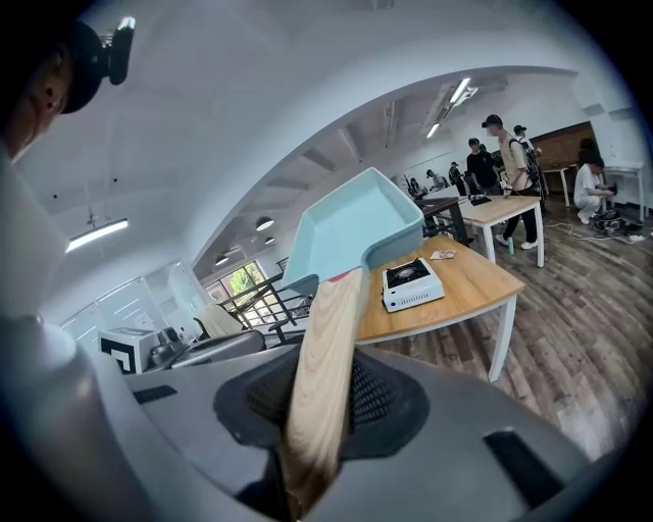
Input: Distance of the surface at x=299, y=167 from the lens? Reply in plain English.
Output: Close to 4.42 m.
Input: Find the depth of the surface at x=307, y=289. Reply in plain English.
Output: About 0.15 m from the camera.
Input: Please report the distance between the lens and the surface at x=433, y=208. Reply in plain English.
Output: I'd estimate 1.23 m.
Input: Of the two, the surface at x=219, y=226 and the surface at x=197, y=321, which is closest to the camera? Reply in plain English.
Output: The surface at x=197, y=321 is closer.
Input: I need to know: is the surface at x=215, y=359 over 0.06 m from the camera?
Output: yes
Input: Quick sanity check: the surface at x=202, y=201 more than 5 m out from the camera?
Output: no
